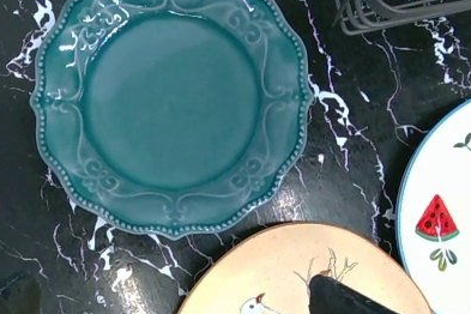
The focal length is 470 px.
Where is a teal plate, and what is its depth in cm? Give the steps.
Location: (173, 98)
Endpoints: (54, 28), (287, 168)
Apparent size = √((287 - 54)² + (168 - 28)²) = 272 px
Physical size ≈ 20.0 cm
Depth = focal length · physical size / apparent size = 470 · 20.0 / 272 = 34.6 cm
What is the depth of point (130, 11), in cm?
35.0
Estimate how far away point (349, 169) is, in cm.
36.8
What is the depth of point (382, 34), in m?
0.365
